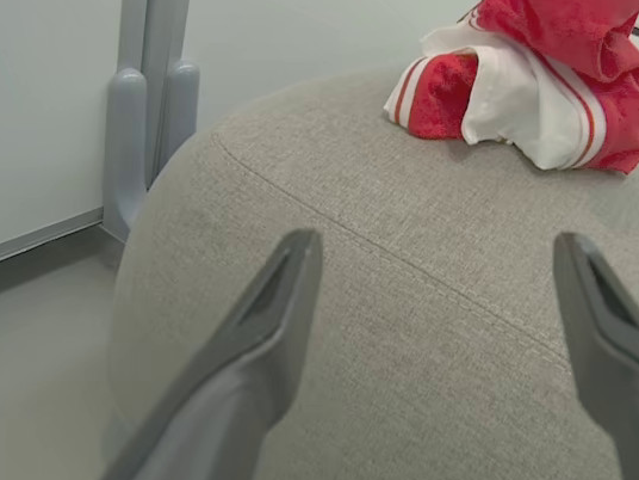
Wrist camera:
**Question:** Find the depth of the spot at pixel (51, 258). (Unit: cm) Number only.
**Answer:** 71.3

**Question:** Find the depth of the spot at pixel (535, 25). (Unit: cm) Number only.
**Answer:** 31.3

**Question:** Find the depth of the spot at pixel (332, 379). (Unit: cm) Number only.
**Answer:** 30.1

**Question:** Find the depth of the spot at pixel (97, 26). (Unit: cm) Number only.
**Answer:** 56.0

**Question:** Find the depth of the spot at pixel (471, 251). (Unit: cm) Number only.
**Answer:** 29.0

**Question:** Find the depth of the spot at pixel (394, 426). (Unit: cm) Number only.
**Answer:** 28.6

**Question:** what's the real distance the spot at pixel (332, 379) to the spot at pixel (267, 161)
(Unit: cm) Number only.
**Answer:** 12.6

